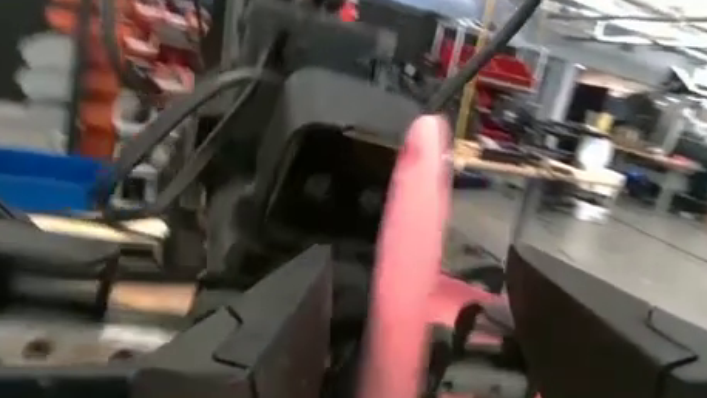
1. How far is the spot at pixel (169, 26) from me, looking through this camera?
2.03 m.
2. I need the actual distance from the spot at pixel (417, 25) to the spot at pixel (669, 276), not the on-screen one.
3.01 m.
3. What's the distance from my viewpoint to the spot at pixel (101, 136)?
2.21 m.
4. Give me the depth of the spot at pixel (601, 85).
5.00 m.
5. Quick one: depth of the spot at pixel (365, 136)?
0.15 m.
6. Tell me the distance between the spot at pixel (101, 136) and the spot at pixel (601, 85).
4.70 m.
7. Farther one, the spot at pixel (42, 162) or the spot at pixel (669, 276)?
The spot at pixel (669, 276).
